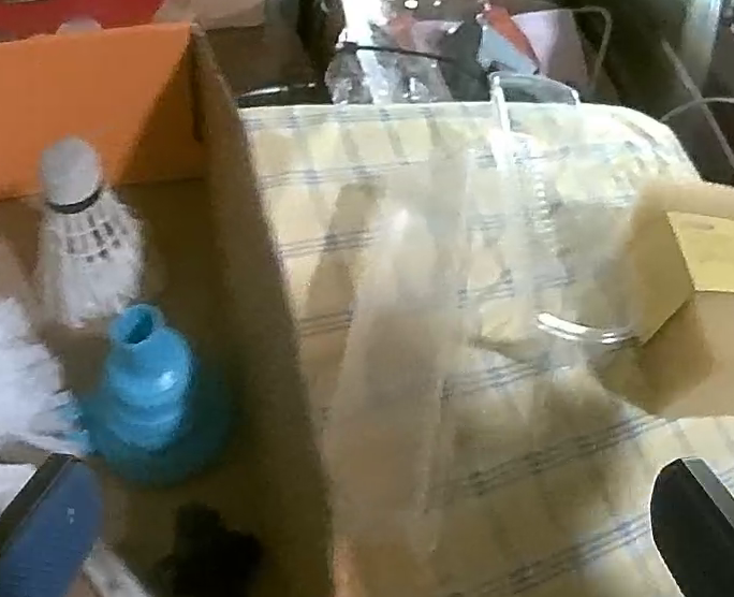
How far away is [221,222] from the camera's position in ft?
1.06

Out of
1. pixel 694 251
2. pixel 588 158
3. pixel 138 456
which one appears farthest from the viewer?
pixel 588 158

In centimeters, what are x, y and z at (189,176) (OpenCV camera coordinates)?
(-10.2, -7.0, 36.8)

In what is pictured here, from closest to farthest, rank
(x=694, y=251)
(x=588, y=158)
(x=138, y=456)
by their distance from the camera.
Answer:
(x=138, y=456), (x=694, y=251), (x=588, y=158)

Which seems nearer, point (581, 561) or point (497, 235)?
point (581, 561)

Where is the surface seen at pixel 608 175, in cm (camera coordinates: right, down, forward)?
(17.4, -8.8, 44.9)

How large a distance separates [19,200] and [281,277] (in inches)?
8.73

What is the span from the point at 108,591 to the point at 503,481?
19.3cm

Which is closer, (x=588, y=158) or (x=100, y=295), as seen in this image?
(x=100, y=295)

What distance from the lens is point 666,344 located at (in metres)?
0.34

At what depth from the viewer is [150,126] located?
0.34m

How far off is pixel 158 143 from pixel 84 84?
0.183 feet

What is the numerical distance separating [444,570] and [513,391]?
0.10 m

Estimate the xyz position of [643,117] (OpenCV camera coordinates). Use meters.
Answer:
(0.227, -0.148, 0.495)

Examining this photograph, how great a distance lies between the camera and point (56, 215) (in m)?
0.26

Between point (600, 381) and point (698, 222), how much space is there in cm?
10.9

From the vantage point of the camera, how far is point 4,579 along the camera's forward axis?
0.245ft

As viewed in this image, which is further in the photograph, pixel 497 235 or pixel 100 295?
pixel 497 235

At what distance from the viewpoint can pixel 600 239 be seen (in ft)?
1.36

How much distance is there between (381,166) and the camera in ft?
1.43

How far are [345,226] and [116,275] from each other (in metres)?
0.16

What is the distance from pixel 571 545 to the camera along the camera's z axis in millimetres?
298

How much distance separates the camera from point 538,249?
40.5cm
